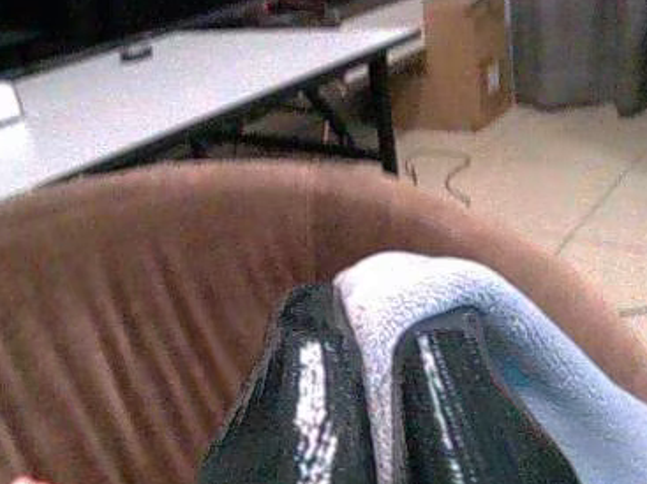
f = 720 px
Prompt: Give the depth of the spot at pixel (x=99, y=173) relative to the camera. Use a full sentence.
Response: Relative to the camera, the spot at pixel (x=99, y=173) sits at a depth of 848 mm.

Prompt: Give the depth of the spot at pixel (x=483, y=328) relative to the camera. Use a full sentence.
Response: Relative to the camera, the spot at pixel (x=483, y=328) sits at a depth of 90 mm.

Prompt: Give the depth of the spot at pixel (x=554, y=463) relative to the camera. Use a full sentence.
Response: Relative to the camera, the spot at pixel (x=554, y=463) sits at a depth of 68 mm.

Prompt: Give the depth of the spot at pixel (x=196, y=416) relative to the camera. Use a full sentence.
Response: Relative to the camera, the spot at pixel (x=196, y=416) sits at a depth of 670 mm.

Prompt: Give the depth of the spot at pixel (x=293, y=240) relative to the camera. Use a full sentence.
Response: Relative to the camera, the spot at pixel (x=293, y=240) sits at a depth of 696 mm.

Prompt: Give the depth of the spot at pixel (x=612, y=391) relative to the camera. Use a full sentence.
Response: Relative to the camera, the spot at pixel (x=612, y=391) sits at a depth of 106 mm.

